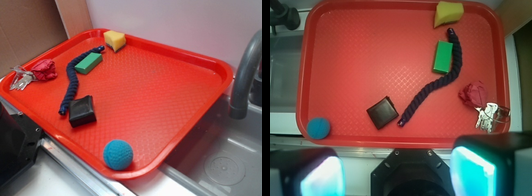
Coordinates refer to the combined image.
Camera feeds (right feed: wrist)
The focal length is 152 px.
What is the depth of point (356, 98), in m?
0.307
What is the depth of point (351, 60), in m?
0.314
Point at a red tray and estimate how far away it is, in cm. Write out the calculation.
Location: (314, 61)
Opposite edges: (299, 71), (507, 74)
Size in the image = √((507 - 299)² + (74 - 71)²) = 208 px
Physical size ≈ 42.1 cm
Distance = focal length · physical size / size in the image = 152 · 42.1 / 208 = 30.8 cm
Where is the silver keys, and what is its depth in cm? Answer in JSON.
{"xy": [487, 116], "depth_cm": 29.2}
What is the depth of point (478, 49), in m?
0.312
